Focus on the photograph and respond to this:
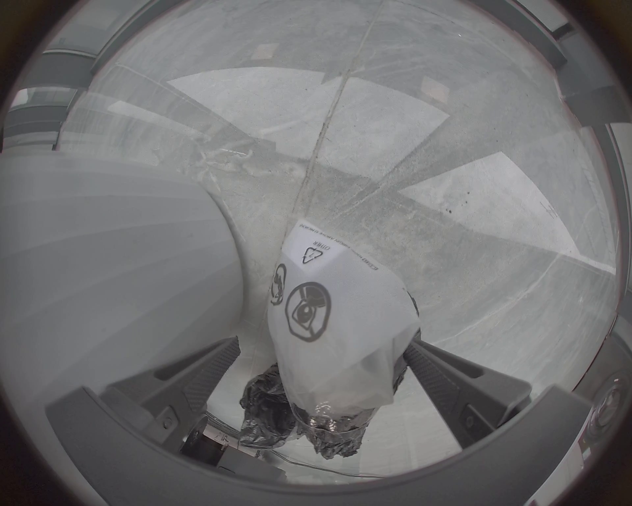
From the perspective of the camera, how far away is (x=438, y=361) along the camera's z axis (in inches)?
2.26

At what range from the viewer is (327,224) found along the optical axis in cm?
13.8
